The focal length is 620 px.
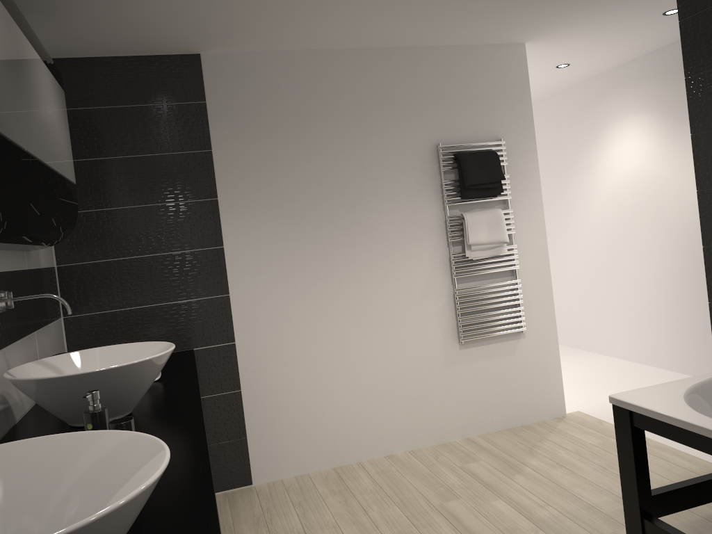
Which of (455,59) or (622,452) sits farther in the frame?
(455,59)

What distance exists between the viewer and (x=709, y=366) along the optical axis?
4598mm

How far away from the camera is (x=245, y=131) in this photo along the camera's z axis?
3.61m

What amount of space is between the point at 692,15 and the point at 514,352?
2204 millimetres

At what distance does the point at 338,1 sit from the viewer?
9.90 ft

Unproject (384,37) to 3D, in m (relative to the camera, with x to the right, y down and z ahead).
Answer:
(0.17, -1.24, 3.67)

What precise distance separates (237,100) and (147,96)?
0.50 metres

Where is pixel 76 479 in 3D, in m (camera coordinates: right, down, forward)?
(-0.53, 0.44, 1.16)

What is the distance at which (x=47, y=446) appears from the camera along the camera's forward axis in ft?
3.96

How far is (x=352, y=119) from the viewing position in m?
3.79

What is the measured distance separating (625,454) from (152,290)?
249cm

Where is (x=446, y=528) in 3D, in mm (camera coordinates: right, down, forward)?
(416, 1292, 2824)

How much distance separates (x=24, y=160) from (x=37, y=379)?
0.68m

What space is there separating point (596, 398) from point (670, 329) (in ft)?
3.24

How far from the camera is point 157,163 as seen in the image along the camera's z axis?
11.4ft

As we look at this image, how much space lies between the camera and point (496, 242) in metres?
3.93

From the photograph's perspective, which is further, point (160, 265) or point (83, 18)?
point (160, 265)

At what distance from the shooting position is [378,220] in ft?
12.6

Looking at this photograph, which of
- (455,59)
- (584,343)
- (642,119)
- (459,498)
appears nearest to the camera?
(459,498)

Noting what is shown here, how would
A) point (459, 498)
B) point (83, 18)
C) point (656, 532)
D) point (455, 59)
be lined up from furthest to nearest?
point (455, 59)
point (459, 498)
point (83, 18)
point (656, 532)

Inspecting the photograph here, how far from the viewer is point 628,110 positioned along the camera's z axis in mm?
5093

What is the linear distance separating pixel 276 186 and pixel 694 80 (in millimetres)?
2262

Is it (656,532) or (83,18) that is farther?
(83,18)
